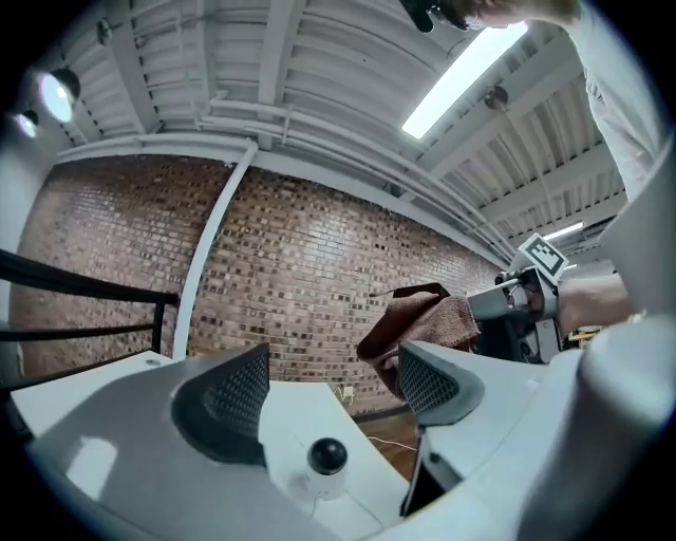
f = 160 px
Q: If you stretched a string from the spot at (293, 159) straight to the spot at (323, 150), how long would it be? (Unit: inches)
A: 15.9 inches.
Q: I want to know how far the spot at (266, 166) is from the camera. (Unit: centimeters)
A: 144.3 centimeters.
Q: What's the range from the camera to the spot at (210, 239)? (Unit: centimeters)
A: 101.6 centimeters.
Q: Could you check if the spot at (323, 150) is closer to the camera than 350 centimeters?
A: Yes.
